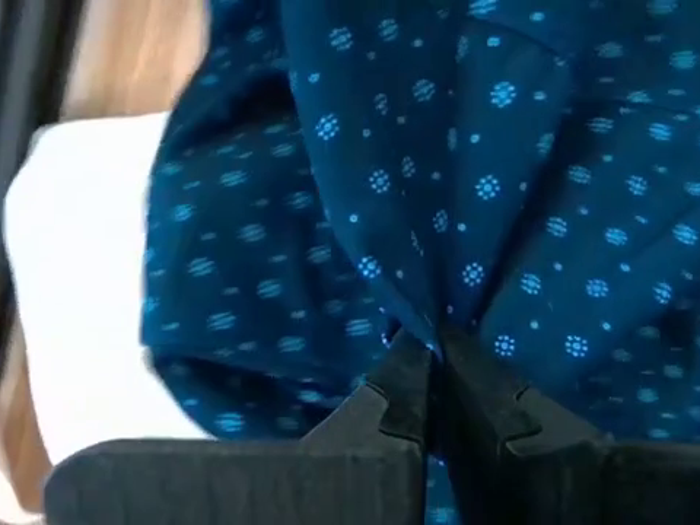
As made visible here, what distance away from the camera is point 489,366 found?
7.9 cm

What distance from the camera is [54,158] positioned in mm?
177

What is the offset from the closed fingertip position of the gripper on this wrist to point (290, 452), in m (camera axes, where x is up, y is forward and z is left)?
(0.006, -0.073, 0.025)

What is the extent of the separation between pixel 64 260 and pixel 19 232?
2.2cm

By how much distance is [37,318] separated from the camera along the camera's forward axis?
18.8cm

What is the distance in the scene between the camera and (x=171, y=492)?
36mm

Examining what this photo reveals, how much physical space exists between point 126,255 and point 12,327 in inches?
3.62

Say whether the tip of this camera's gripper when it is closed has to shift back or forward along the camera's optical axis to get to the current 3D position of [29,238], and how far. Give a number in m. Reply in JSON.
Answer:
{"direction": "forward", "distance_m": 0.074}

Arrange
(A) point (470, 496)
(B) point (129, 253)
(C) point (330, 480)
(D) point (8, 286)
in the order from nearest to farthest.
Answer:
(C) point (330, 480) → (A) point (470, 496) → (B) point (129, 253) → (D) point (8, 286)

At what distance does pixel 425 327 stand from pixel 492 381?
0.077ft

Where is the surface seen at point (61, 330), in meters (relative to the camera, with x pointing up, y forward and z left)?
(-0.025, 0.183, 0.106)

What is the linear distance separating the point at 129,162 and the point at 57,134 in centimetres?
3.3

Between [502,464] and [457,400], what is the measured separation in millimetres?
21

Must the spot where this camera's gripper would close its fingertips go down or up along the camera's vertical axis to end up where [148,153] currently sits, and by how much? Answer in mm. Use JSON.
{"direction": "up", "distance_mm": 57}

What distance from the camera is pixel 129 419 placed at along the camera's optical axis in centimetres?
18.3

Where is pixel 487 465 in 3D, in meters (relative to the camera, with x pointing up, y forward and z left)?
(-0.029, 0.064, -0.019)

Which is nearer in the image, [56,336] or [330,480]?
[330,480]

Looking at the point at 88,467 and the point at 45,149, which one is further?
the point at 45,149

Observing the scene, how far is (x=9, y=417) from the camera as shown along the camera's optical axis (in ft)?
0.722

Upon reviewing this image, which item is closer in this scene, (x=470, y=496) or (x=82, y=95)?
(x=470, y=496)

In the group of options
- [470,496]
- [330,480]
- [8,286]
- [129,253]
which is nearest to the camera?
[330,480]

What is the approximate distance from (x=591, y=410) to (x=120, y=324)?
15.8 centimetres

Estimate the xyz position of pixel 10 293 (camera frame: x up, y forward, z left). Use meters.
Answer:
(-0.013, 0.211, 0.142)

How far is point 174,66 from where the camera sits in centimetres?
18.4

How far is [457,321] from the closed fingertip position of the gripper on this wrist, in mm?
11

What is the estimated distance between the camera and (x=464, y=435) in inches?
2.97

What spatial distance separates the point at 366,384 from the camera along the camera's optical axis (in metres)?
0.074
